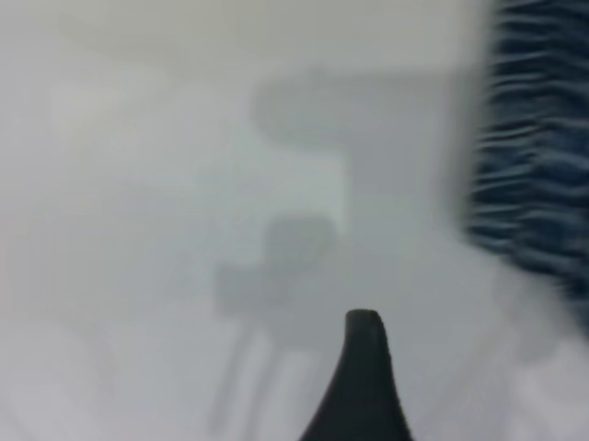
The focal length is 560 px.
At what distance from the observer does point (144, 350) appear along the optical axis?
9.42 inches

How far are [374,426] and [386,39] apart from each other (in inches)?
6.44

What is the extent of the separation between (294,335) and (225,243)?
1.86 inches

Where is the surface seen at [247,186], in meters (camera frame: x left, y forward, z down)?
(0.021, 0.224, -0.016)

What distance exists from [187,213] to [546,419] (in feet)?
0.543

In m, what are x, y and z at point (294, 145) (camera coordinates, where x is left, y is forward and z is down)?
(0.002, 0.219, -0.032)

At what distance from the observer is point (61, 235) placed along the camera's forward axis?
0.770 feet

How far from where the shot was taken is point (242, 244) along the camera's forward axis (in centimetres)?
22.8

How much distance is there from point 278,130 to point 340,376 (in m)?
0.138

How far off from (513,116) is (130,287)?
0.532 ft

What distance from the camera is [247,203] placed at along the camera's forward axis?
22.5 cm

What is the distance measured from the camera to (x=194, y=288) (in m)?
0.233

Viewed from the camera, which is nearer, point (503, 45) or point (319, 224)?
point (503, 45)

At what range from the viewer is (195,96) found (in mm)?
220

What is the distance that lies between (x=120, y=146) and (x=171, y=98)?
2.9 cm

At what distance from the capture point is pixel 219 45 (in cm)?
21.6

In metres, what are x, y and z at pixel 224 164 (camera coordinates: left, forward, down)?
(0.030, 0.223, -0.024)

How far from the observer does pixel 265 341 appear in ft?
0.768

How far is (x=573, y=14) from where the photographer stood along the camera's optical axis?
182 millimetres

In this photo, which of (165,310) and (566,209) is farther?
(165,310)
